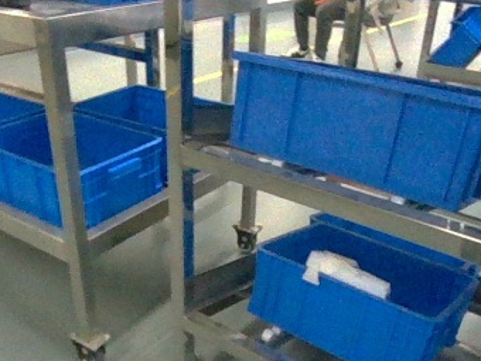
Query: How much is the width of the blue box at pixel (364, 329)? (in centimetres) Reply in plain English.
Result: The breadth of the blue box at pixel (364, 329) is about 42.0 cm.
